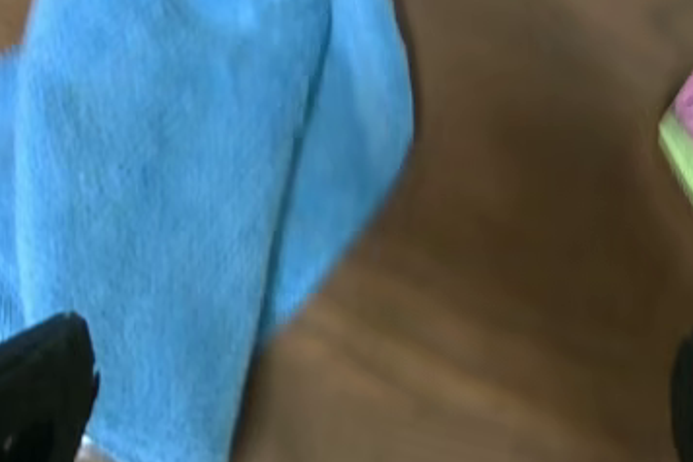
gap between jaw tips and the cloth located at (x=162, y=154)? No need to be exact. 7 inches
